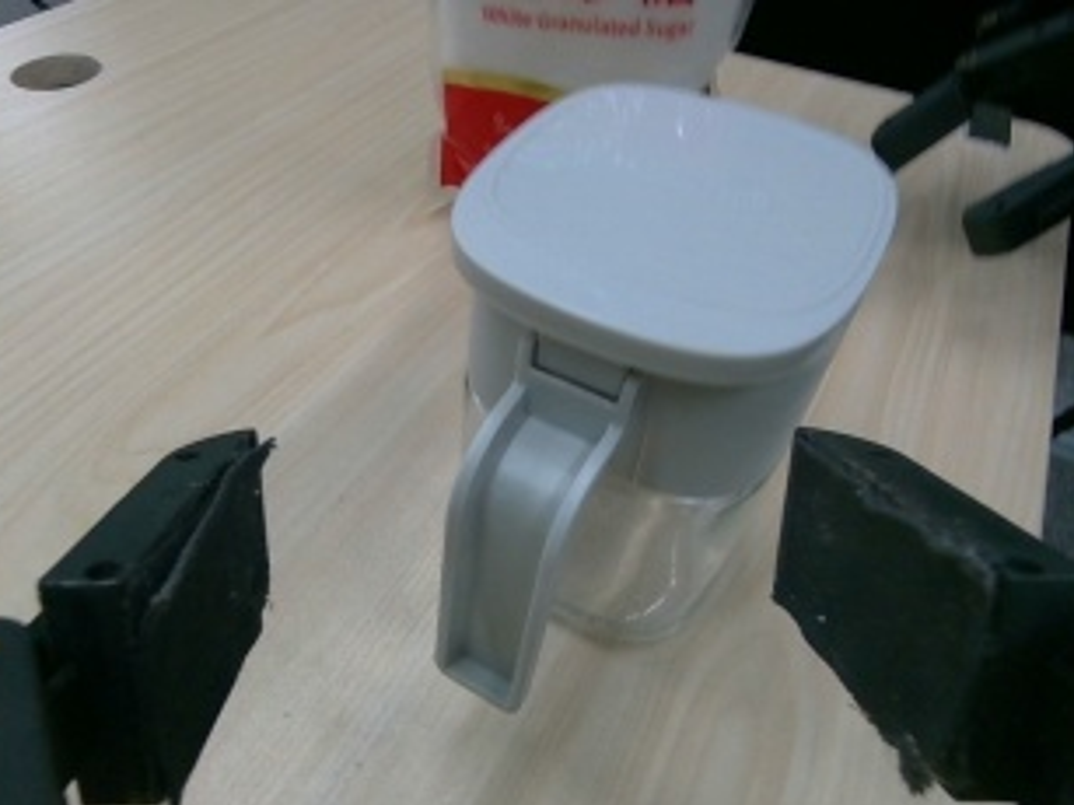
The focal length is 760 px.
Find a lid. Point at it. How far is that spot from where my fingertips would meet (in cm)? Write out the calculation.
Where the fingertips would meet: pixel (530, 470), depth ≈ 11.4 cm
Lid: pixel (673, 222), depth ≈ 13.9 cm
Forward = object depth − fingertip depth = 13.9 − 11.4 = 2.5 cm
Right of the fingertips ≈ 2.8 cm
Down from the fingertips ≈ -4.4 cm
Distance = √(forward² + right² + down²) = √(2.5² + 2.8² + (-4.4)²) = 5.8 cm
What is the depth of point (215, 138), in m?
0.385
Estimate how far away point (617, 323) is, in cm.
12.0
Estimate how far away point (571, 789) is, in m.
0.181
